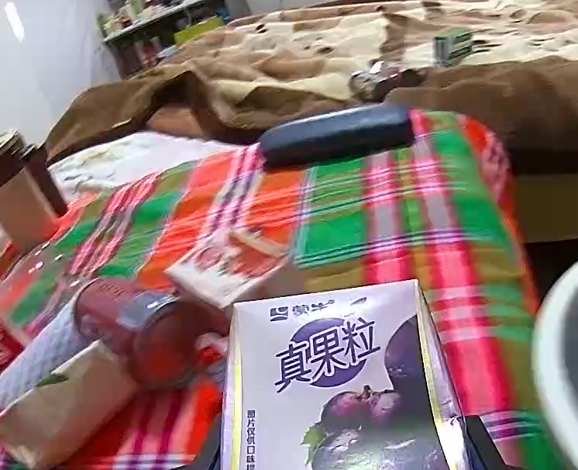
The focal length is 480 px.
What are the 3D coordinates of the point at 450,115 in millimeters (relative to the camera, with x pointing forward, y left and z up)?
(469, -164, 128)

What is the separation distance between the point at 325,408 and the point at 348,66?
875mm

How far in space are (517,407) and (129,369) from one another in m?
0.191

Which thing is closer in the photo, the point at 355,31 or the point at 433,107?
the point at 433,107

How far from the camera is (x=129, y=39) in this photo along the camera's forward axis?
2389mm

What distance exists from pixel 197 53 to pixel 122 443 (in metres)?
1.471

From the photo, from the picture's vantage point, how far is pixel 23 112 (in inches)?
65.40

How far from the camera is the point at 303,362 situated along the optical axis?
0.104m

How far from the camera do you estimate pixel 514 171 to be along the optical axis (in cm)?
60.0

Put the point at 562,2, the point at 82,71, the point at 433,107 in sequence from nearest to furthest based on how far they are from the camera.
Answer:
the point at 433,107
the point at 562,2
the point at 82,71

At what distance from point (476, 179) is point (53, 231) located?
1.538 feet

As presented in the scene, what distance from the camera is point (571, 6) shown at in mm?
1035

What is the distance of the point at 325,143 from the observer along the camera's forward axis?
427 millimetres

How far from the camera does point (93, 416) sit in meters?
0.229

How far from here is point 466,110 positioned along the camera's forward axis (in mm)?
605

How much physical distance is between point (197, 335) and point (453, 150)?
0.259m

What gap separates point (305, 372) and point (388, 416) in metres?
0.021

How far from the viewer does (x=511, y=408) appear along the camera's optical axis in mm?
173

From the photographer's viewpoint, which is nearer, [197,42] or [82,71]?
[197,42]

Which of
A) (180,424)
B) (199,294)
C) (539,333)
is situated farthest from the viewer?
(199,294)

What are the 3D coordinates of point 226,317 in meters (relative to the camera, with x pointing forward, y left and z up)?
(0.241, 0.032, -0.042)

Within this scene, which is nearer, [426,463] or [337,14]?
[426,463]

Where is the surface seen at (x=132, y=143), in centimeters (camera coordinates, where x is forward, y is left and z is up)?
(89.8, 31.0, 18.7)
